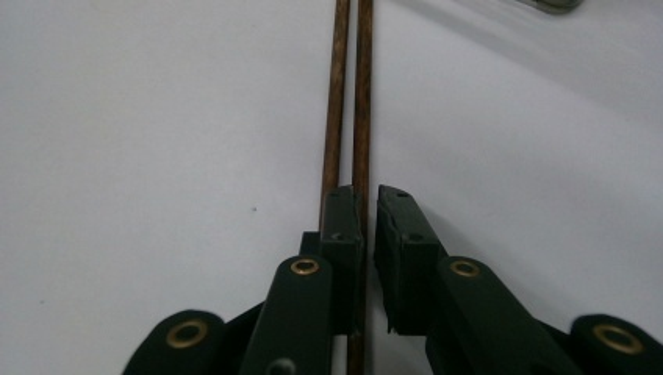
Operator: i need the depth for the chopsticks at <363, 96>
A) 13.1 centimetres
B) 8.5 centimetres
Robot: A) 13.1 centimetres
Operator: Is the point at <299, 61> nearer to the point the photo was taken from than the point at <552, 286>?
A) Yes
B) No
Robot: B) No
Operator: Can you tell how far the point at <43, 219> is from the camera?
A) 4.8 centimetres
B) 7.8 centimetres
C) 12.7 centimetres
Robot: C) 12.7 centimetres
